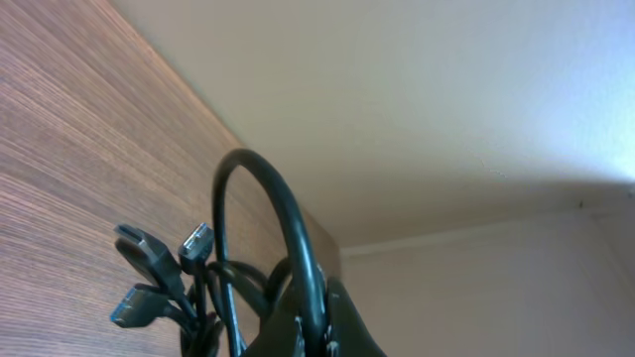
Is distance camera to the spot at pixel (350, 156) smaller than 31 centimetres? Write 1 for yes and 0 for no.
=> 0
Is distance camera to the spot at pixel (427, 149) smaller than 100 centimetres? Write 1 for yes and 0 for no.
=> 1
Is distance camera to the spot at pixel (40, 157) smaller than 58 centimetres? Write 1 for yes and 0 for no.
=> 1
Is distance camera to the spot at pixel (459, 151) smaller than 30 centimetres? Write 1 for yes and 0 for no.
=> 0
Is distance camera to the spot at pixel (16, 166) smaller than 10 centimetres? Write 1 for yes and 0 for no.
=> 0
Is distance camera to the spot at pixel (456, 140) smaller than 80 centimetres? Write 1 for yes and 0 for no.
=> 1
